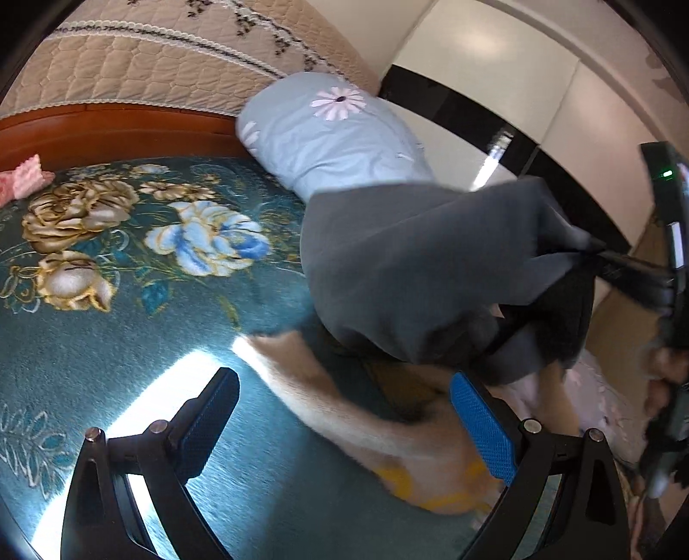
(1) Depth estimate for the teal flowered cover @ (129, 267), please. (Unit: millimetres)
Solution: 203 millimetres
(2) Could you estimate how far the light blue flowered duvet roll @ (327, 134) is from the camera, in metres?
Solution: 0.475 metres
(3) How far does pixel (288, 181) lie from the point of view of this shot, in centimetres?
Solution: 49.1 centimetres
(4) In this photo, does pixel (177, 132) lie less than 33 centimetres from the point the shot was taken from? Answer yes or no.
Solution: no
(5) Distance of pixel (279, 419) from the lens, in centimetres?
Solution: 17.9 centimetres
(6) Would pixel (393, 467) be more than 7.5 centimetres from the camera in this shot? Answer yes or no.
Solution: yes
